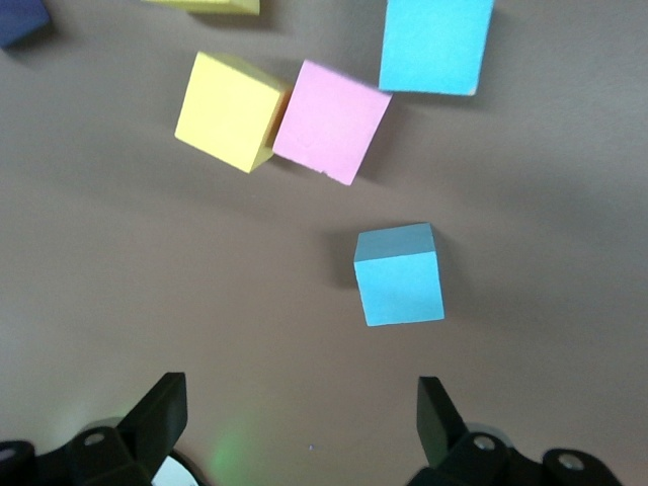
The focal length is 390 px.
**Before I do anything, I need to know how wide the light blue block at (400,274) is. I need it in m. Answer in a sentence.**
The light blue block at (400,274) has a width of 0.062 meters.

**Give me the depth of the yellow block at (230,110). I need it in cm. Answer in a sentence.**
Relative to the camera, the yellow block at (230,110) sits at a depth of 26.2 centimeters.

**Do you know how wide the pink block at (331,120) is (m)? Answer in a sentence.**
For the pink block at (331,120), the width is 0.059 meters.

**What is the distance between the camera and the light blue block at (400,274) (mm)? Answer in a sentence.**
The estimated depth of the light blue block at (400,274) from the camera is 296 millimeters.

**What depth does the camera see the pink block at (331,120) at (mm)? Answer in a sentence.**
The camera sees the pink block at (331,120) at a depth of 258 millimeters.

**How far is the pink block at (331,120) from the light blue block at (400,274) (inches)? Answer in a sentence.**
distance from the pink block at (331,120) to the light blue block at (400,274) is roughly 4.8 inches

